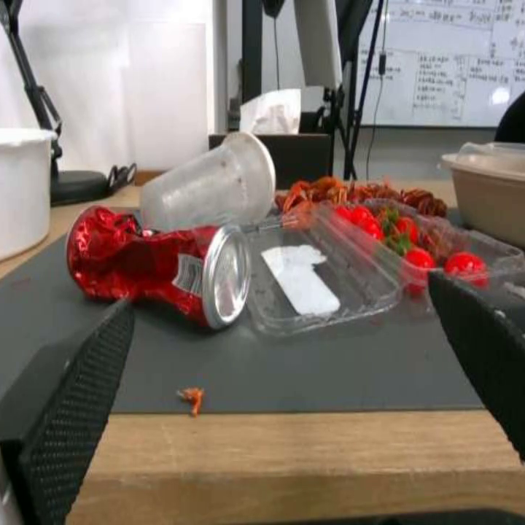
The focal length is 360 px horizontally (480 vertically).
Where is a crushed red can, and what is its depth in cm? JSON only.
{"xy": [195, 270], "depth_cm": 23.3}
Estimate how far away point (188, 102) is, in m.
0.688
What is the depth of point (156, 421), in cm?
17.2
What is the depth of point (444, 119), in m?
2.422
